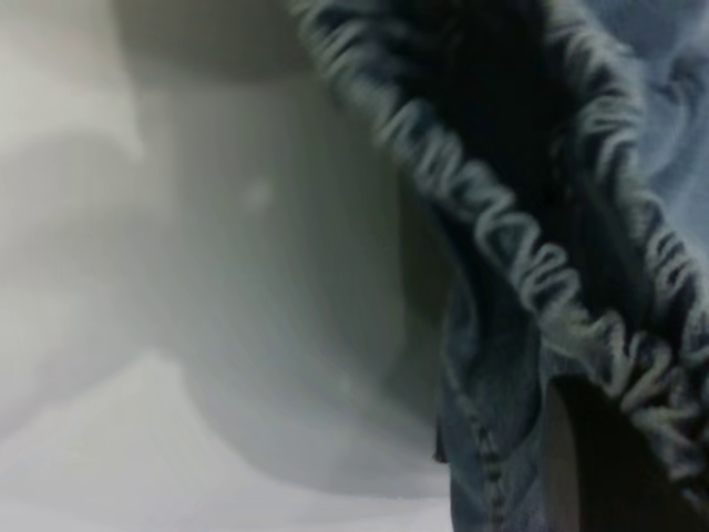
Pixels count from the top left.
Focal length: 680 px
> Give me the depth of the spot at (170, 490). In millimeters, please. Roughly is fine.
197 millimeters.
> Which would the camera see as farther away: the spot at (140, 514) or the spot at (75, 71)?
The spot at (140, 514).
> The spot at (90, 380): less than 76 millimeters from camera?
No.
> What's the camera's distance to the spot at (229, 245)? In millimeters, please. Roughly is fine.
182 millimeters.
> Distance of the spot at (170, 490) relative to the spot at (90, 380)? In millimeters, please. Roughly is fine.
51 millimeters.
